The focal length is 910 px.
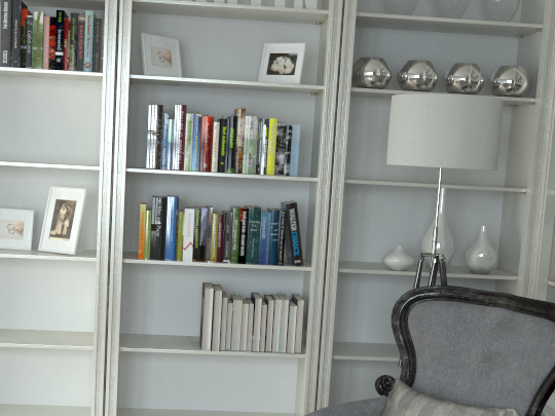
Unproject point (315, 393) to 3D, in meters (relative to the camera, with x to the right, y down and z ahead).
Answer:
(0.17, 0.86, 4.16)

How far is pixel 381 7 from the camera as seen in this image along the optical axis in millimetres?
4476

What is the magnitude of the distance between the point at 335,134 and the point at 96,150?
1147 mm

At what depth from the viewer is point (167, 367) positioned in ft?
14.6

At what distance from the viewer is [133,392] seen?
4.44 meters

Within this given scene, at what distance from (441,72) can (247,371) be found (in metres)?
1.74

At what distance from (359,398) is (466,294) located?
132cm

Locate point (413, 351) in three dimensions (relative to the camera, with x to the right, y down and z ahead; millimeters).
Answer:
(521, 552, 3495)

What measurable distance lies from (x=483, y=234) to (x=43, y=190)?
2086 mm

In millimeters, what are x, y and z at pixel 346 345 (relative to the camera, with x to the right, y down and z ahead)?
(341, 677, 4467)

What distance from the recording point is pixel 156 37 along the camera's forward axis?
163 inches

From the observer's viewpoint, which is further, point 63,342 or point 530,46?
point 530,46

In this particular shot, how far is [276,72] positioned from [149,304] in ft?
4.17

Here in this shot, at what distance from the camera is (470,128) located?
3465 millimetres

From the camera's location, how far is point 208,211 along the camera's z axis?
4136 millimetres

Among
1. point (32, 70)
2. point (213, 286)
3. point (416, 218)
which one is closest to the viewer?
point (32, 70)

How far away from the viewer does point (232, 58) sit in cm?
440

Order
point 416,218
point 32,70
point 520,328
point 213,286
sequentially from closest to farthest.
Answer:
point 520,328, point 32,70, point 213,286, point 416,218

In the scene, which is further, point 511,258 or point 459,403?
point 511,258

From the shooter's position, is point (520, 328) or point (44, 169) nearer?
point (520, 328)

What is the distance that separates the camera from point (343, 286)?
4.54 m

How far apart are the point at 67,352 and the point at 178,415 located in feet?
2.06

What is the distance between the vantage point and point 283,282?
4.50 m
